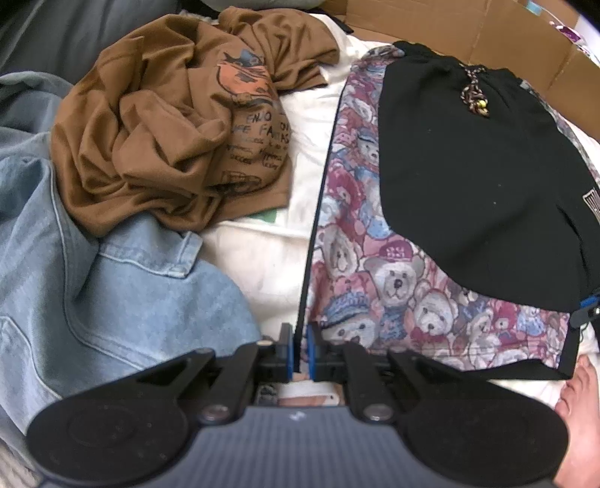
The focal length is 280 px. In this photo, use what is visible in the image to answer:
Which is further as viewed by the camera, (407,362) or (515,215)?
(515,215)

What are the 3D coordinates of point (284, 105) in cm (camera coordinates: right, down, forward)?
(-2.3, -19.0, 29.4)

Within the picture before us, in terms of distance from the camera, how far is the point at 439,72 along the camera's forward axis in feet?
1.049

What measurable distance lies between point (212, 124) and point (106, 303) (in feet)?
0.537

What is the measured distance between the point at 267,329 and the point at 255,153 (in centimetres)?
15.0

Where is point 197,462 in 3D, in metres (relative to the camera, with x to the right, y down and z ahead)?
(-0.021, 0.040, 0.042)

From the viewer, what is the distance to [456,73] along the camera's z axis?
0.325 metres

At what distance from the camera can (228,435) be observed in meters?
0.051

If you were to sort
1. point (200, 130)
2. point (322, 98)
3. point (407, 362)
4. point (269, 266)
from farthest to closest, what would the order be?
point (322, 98)
point (269, 266)
point (200, 130)
point (407, 362)

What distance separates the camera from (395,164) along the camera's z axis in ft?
0.875

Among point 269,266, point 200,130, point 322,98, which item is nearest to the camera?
point 200,130

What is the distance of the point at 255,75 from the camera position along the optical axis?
0.770ft

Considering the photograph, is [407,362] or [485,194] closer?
[407,362]

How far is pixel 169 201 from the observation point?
0.687 feet

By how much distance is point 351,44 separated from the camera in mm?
353

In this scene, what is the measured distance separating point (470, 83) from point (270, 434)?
1.694ft

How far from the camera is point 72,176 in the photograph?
16.3cm

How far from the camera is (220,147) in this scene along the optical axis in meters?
0.207

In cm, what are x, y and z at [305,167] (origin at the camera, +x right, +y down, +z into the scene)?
(0.2, -9.8, 27.1)

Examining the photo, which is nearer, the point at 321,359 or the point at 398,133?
the point at 321,359

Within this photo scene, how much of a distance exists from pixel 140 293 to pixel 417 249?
226 millimetres

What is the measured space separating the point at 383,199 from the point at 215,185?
0.155 meters

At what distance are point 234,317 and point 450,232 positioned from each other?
0.206 metres
